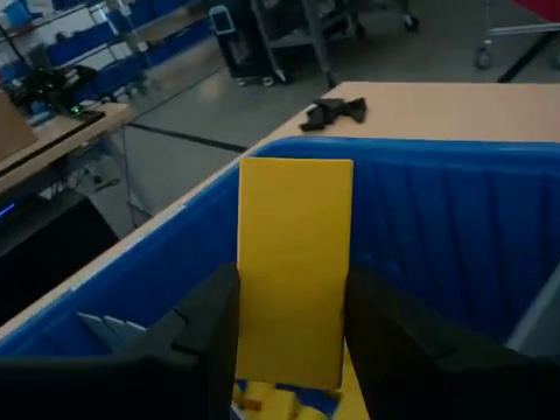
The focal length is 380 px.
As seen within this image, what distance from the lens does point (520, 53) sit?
236.0cm

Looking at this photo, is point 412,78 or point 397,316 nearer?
point 397,316

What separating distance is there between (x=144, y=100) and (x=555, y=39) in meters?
3.928

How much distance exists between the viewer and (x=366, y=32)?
3.801m

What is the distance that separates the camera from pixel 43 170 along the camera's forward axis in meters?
1.691

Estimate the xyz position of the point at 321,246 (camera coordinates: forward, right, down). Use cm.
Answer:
(9.6, 1.0, 0.9)

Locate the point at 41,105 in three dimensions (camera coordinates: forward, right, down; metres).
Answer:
(2.175, -1.430, -0.626)

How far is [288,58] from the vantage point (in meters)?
3.451

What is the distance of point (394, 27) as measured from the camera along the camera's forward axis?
3620 mm

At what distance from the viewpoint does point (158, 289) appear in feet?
1.160

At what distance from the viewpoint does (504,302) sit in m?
0.303

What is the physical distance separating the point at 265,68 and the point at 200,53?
1897 mm

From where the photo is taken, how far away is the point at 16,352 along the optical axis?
0.937 ft

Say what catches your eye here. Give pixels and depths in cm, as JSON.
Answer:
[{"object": "yellow block", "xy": [291, 268], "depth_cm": 9.7}]

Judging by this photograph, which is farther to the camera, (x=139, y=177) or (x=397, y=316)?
(x=139, y=177)

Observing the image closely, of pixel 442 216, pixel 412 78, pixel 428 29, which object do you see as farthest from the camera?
pixel 428 29

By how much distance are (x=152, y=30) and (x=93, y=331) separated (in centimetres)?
517.8

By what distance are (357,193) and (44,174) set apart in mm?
1779
